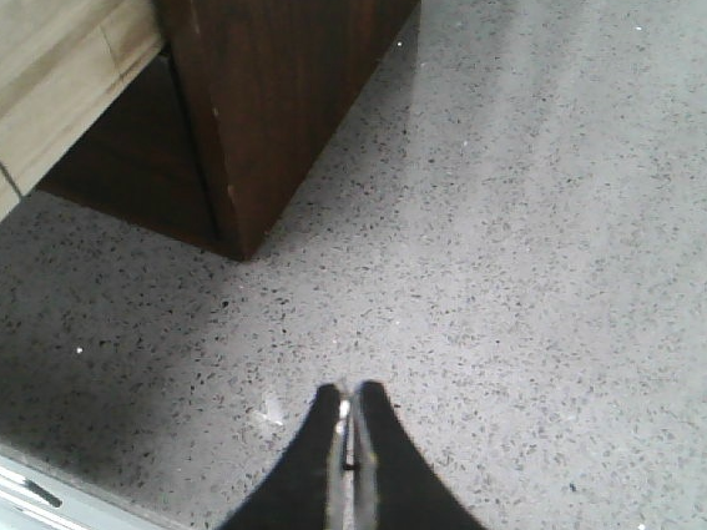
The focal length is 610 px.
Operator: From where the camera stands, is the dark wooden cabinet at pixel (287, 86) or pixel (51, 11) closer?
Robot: pixel (51, 11)
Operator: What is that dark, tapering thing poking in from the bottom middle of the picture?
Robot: It's the gripper of the robot or hand-held tool carrying the camera.
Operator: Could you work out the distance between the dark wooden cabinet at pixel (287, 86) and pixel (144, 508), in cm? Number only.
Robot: 17.6
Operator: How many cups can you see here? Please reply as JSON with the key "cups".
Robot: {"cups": 0}
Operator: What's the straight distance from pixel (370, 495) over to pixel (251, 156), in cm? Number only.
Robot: 19.4
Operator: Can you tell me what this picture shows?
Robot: A robot's dark gripper points at a grey speckled surface, with a dark brown wooden piece of furniture and some pale wood at the upper left.
